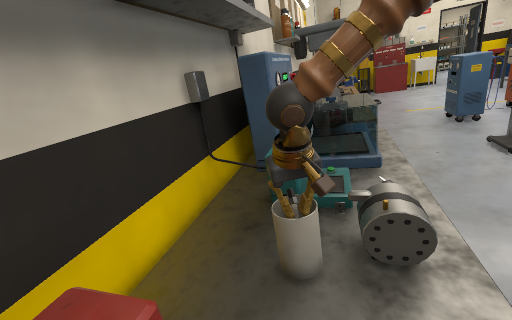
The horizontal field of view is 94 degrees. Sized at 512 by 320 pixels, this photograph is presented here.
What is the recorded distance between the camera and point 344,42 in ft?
0.957

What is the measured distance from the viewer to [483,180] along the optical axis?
223.3 cm

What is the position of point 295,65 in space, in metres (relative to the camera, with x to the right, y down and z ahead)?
(0.498, -1.191, 2.997)

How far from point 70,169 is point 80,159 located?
0.086 feet

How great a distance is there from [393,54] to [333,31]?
6740 millimetres

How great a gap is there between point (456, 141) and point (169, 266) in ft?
12.817

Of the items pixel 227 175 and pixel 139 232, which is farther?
pixel 227 175

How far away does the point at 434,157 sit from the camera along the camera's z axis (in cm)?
284.4

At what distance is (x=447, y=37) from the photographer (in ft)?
31.946

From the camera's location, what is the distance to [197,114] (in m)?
0.850

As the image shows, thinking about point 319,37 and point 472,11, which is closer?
point 319,37

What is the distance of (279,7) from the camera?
216.1 cm

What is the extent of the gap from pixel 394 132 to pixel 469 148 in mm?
1117

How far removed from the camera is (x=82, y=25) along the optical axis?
0.476m

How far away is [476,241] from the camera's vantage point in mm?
1592

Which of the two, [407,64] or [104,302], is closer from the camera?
[104,302]

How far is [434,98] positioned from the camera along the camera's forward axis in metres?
5.764

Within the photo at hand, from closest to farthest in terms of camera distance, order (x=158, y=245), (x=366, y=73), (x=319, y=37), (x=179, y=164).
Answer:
1. (x=158, y=245)
2. (x=179, y=164)
3. (x=319, y=37)
4. (x=366, y=73)

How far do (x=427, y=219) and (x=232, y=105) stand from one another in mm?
901

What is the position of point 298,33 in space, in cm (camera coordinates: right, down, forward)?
(43.1, -128.4, 241.4)

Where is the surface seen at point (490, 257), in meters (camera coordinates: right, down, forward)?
(1.442, 0.599, 1.462)

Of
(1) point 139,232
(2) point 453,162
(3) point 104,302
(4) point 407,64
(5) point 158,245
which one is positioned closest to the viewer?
(3) point 104,302

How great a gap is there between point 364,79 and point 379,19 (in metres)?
8.754
